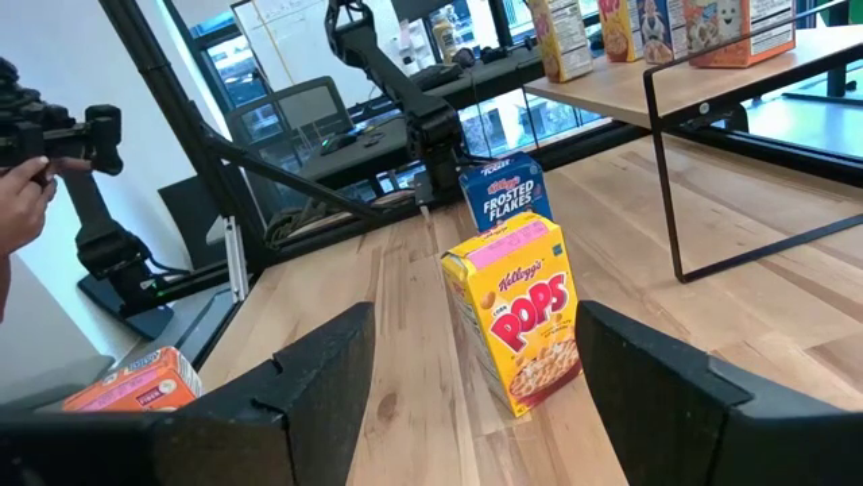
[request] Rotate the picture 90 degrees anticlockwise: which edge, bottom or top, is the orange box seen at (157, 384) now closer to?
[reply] bottom
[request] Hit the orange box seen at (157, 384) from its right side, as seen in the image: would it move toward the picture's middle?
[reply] no
